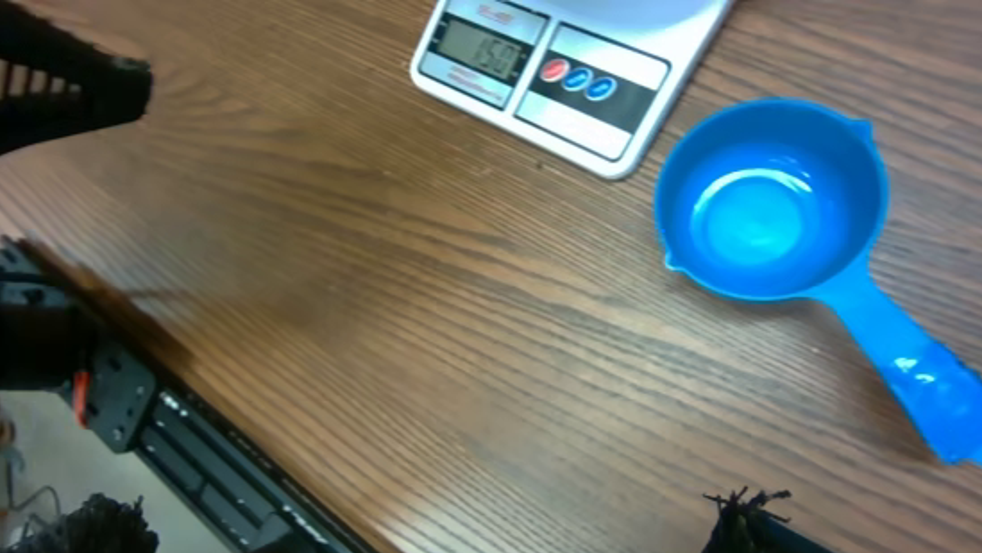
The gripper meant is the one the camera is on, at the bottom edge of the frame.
1. I'm trying to aim at the white scale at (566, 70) — tell me the sideways and up/down shift. I need it in millimetres.
71 millimeters to the right, then 64 millimeters up
2. Relative to the gripper, how far over to the left or right is the blue scoop in millimetres?
162 millimeters to the right
3. How far forward along the tool axis does the white scale sit relative to the gripper's fingertips in millimetres?
272 millimeters
4. For pointing straight at the blue scoop, is the needed shift up or down in the camera frame?
up
